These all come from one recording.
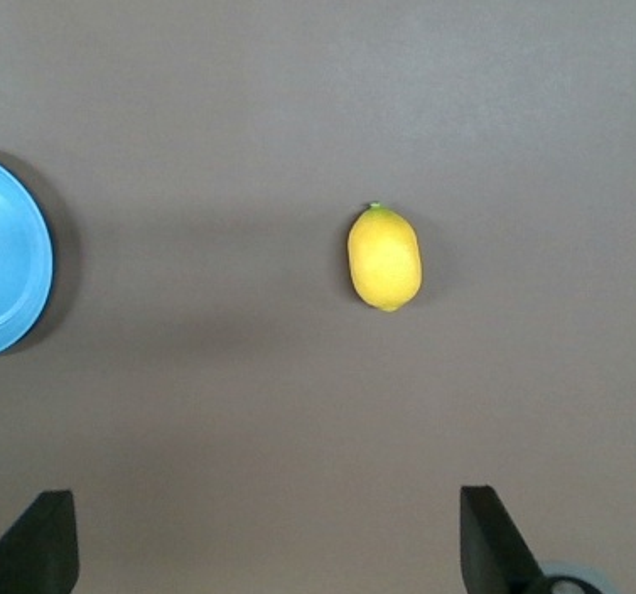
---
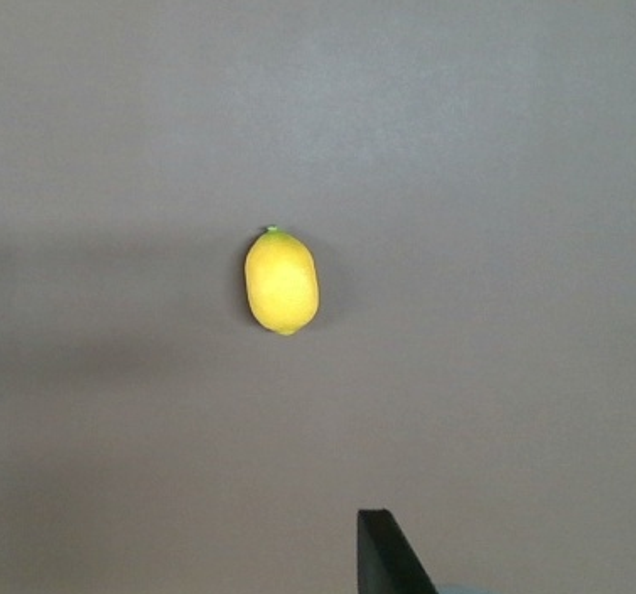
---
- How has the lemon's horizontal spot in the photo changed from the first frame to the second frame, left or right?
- left
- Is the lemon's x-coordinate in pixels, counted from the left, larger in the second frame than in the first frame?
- no
